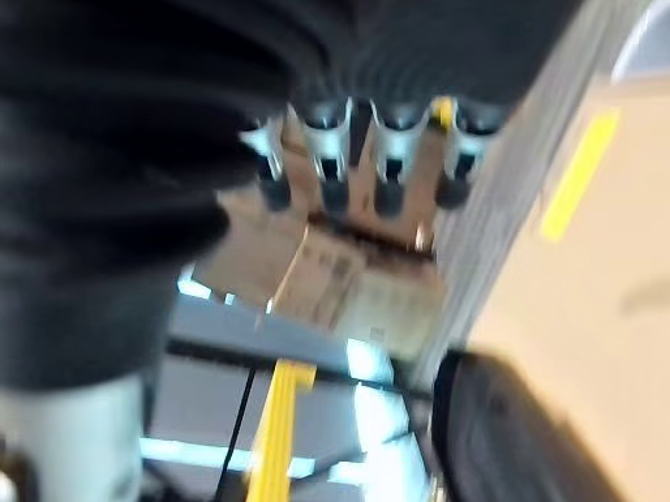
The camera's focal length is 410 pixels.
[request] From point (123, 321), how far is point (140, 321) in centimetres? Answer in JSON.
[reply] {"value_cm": 0.4}
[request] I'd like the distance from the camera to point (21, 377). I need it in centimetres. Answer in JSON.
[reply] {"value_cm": 8.8}
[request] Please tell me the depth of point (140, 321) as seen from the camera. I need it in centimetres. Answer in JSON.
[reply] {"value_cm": 9.2}
